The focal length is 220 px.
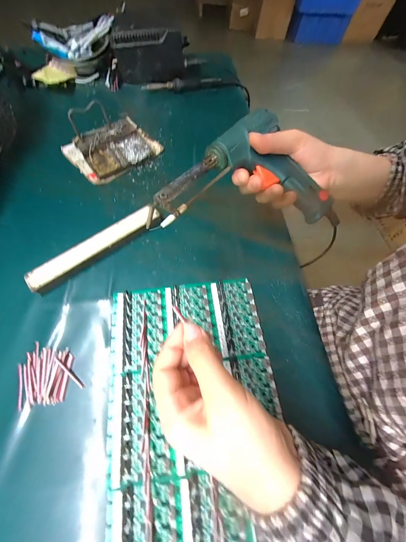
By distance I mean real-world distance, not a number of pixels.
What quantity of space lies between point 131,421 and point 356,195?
39.6 centimetres

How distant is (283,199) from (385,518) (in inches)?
9.92

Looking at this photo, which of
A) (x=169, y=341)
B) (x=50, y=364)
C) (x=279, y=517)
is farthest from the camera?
(x=50, y=364)

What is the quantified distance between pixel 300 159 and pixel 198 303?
21.2cm

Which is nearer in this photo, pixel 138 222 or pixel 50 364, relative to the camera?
pixel 50 364

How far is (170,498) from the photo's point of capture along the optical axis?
213 mm

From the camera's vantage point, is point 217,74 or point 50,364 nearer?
point 50,364

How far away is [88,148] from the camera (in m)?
0.39

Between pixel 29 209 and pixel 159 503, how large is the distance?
0.42 metres

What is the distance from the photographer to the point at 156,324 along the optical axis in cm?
28.4

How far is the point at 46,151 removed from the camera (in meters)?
0.43

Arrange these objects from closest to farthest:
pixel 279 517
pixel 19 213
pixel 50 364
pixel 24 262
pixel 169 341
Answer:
pixel 279 517 < pixel 169 341 < pixel 50 364 < pixel 24 262 < pixel 19 213

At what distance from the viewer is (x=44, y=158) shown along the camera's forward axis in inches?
16.39

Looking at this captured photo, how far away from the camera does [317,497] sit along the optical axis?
117 millimetres

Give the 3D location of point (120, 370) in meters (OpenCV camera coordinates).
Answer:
(-0.097, 0.116, 0.257)

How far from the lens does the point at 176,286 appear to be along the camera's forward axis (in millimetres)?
309

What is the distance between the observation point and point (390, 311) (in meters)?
0.21

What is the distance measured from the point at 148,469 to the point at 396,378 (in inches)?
9.76

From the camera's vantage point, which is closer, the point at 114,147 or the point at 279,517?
the point at 279,517

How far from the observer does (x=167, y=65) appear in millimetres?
468

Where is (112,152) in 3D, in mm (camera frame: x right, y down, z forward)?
(-165, -216, 401)

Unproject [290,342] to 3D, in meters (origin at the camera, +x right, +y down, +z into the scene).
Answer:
(0.112, 0.091, 0.282)

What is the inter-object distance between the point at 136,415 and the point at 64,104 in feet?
1.93
